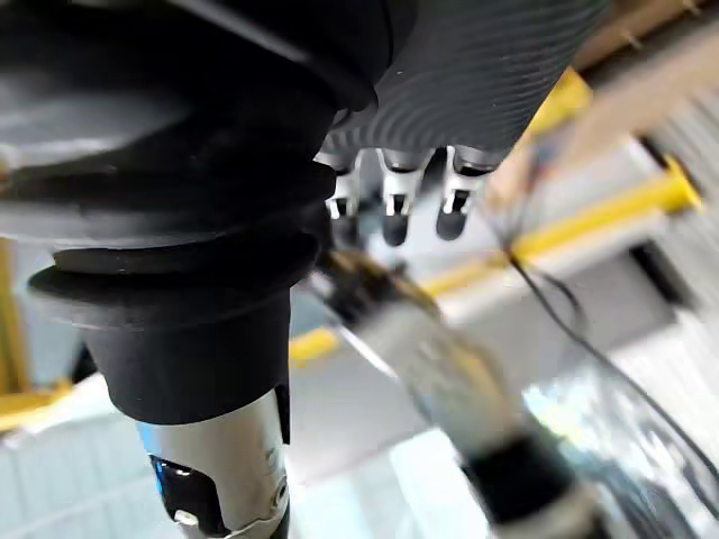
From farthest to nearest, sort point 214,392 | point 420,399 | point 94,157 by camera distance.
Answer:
point 420,399
point 214,392
point 94,157

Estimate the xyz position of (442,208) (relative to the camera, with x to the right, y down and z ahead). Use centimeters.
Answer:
(5.0, -4.1, 18.5)

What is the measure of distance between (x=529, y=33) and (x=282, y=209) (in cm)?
5.8

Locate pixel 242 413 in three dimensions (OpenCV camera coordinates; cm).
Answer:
(-2.4, 2.9, 7.6)

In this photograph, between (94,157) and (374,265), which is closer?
(94,157)

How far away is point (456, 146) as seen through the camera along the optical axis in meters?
0.133

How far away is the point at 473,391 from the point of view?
234mm

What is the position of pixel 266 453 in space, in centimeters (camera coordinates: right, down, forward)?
(-2.1, 4.2, 8.4)

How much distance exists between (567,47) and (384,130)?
42 mm

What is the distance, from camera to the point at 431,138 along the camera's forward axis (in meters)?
0.095

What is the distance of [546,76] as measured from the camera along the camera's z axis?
0.252 ft

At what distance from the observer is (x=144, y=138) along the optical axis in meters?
0.042

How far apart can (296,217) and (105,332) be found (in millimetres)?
41

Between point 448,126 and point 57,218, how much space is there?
8.6 cm

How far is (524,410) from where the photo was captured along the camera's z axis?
0.242 meters

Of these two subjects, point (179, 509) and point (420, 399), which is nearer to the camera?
point (179, 509)

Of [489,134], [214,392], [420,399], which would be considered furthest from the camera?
[420,399]

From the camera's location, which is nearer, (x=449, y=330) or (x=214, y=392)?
(x=214, y=392)

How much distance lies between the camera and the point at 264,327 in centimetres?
7.0

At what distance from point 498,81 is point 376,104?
0.100 ft

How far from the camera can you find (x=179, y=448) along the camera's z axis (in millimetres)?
74

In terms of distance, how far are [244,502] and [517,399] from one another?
0.721 feet

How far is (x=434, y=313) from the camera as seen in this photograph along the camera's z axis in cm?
25.0
